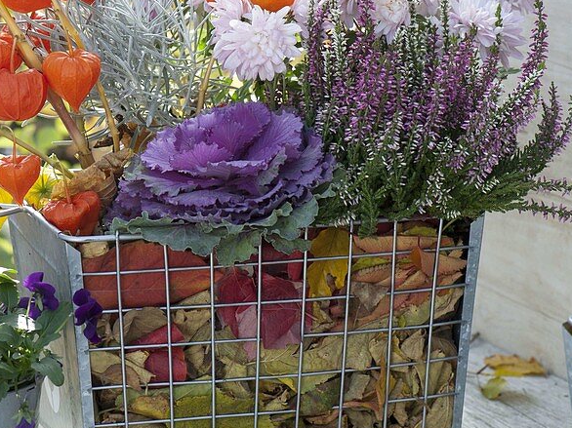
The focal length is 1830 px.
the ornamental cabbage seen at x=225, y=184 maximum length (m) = 0.18
